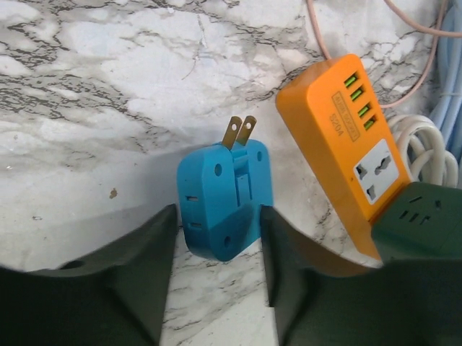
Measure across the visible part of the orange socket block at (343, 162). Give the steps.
Actual size ≈ 5.7 cm
Edge pixels: (317, 177), (392, 136)
Size in the image = √((392 - 317)² + (177 - 136)²) = 85 px
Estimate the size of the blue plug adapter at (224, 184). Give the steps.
Actual size ≈ 5.9 cm
Edge pixels: (219, 142), (234, 257)
Size in the image = √((234 - 219)² + (257 - 142)²) = 116 px
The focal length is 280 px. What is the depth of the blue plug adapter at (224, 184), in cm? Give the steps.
Distance from the camera = focal length · actual size / size in the image = 280 · 5.9 / 116 = 14.2 cm
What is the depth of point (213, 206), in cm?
13.6
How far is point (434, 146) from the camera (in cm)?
20.5
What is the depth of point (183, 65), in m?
0.158
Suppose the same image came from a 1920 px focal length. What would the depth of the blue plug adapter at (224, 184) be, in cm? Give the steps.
Distance from the camera = focal length · actual size / size in the image = 1920 · 5.9 / 116 = 97.7 cm
